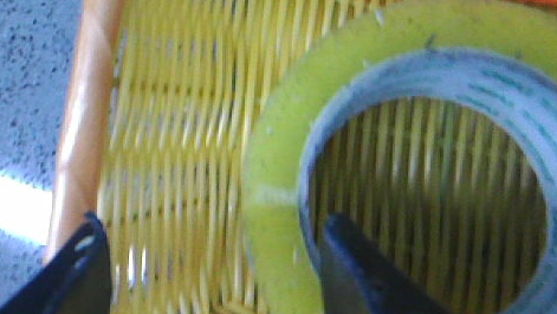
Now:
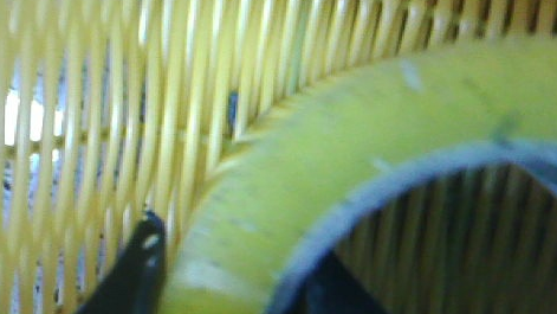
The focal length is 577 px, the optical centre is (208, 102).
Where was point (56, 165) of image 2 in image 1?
[186, 105]
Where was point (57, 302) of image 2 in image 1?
[182, 195]
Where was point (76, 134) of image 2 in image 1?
[196, 88]
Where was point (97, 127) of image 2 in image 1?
[208, 87]
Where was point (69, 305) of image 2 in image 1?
[188, 201]
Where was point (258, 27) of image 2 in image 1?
[305, 33]
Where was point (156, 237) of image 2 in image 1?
on the gripper
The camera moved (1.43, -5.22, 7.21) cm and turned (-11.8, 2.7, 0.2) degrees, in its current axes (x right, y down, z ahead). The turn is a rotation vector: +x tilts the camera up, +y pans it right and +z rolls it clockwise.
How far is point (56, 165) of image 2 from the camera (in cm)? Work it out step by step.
In image 1: (186, 105)
Lens distortion: small
Corrected for the turn = (186, 105) rotated by (11.8, -2.7, -0.2) degrees = (158, -15)
Parallax in y = -15 − 165 = -180 px
Pixels from centre = -15 − 102 = -117 px
Depth = (focal length × move down − pixels from centre × move ahead) / parallax = (577 × (-5.22) − (-117) × 7.21) / (-180) = (-3011.94 − (-843.57)) / (-180) = -2168.37 / (-180) = 12.0 cm
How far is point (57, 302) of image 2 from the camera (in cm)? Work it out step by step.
In image 1: (182, 195)
Lens distortion: small
Corrected for the turn = (182, 195) rotated by (11.8, -2.7, -0.2) degrees = (155, 76)
Parallax in y = 76 − 302 = -226 px
Pixels from centre = 76 − 102 = -26 px
Depth = (focal length × move down − pixels from centre × move ahead) / parallax = (577 × (-5.22) − (-26) × 7.21) / (-226) = (-3011.94 − (-187.46)) / (-226) = -2824.48 / (-226) = 12.5 cm
